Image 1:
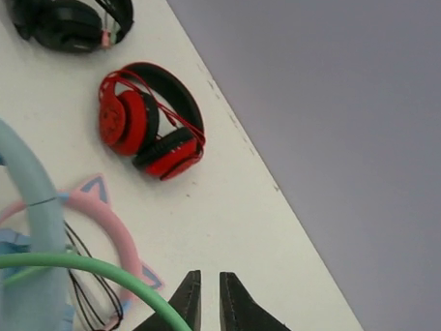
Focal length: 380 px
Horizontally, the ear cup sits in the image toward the left.
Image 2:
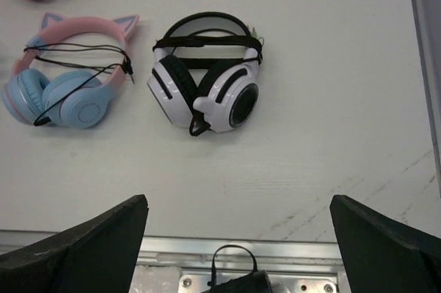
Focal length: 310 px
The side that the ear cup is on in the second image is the left.
